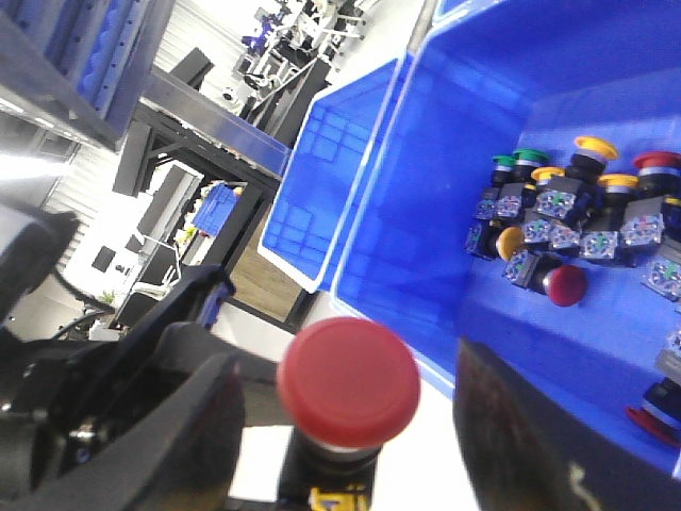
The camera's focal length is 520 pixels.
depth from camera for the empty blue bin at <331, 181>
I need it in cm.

105.1 cm or so.

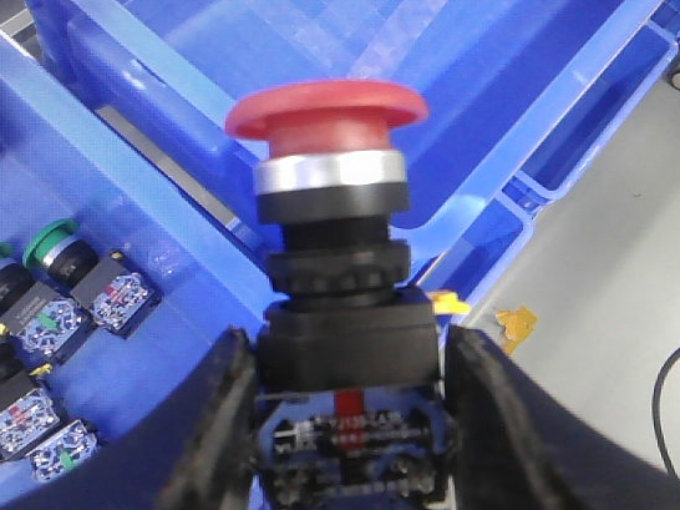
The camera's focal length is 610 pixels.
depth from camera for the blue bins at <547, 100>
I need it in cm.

33.8 cm or so.

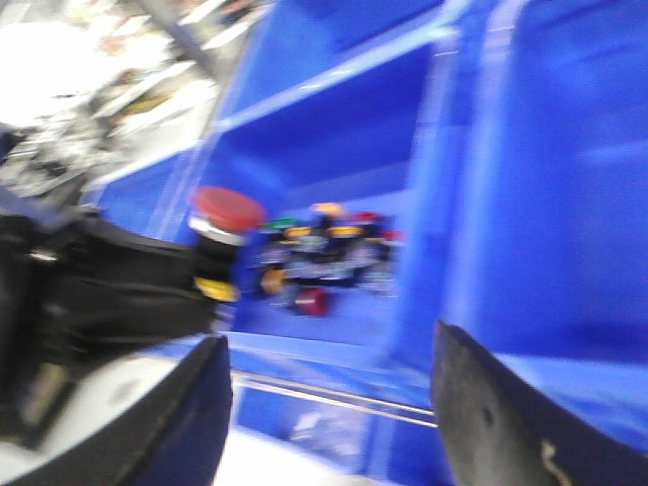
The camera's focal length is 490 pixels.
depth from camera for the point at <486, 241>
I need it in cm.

33.3 cm or so.

